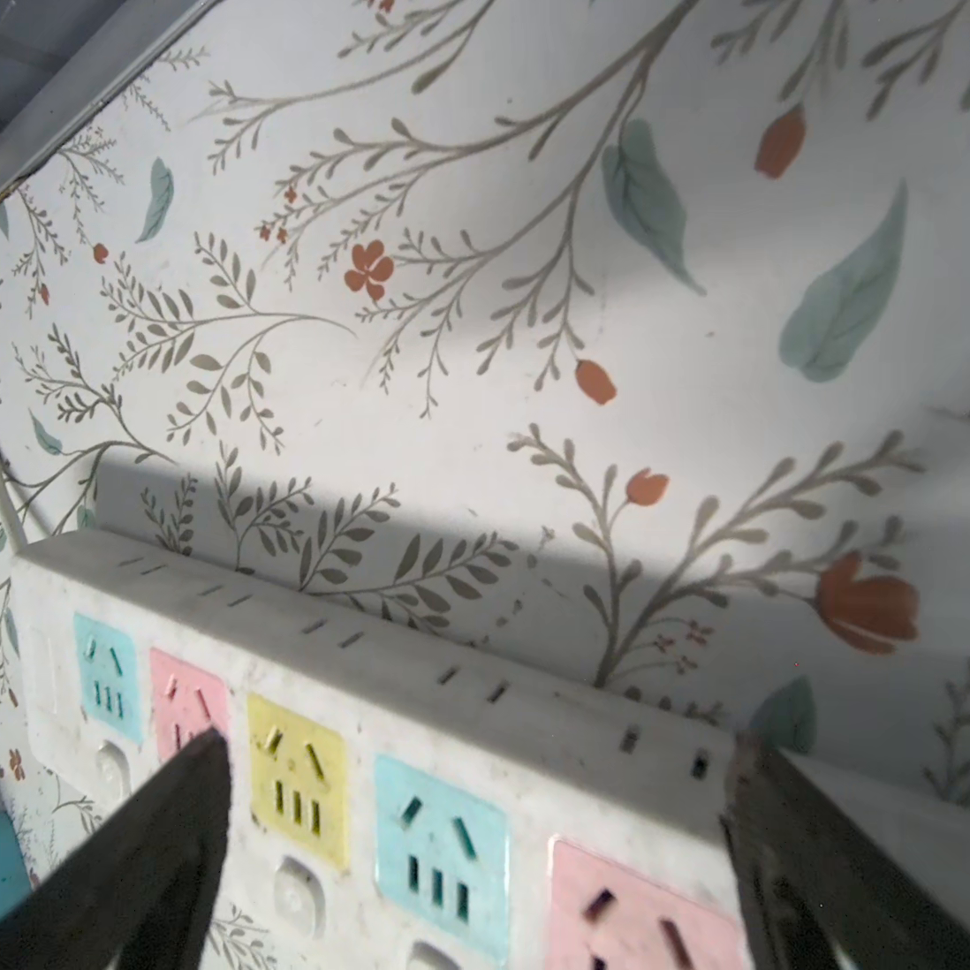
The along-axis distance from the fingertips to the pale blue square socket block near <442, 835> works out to 0.6 inches.
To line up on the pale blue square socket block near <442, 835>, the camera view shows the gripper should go down.
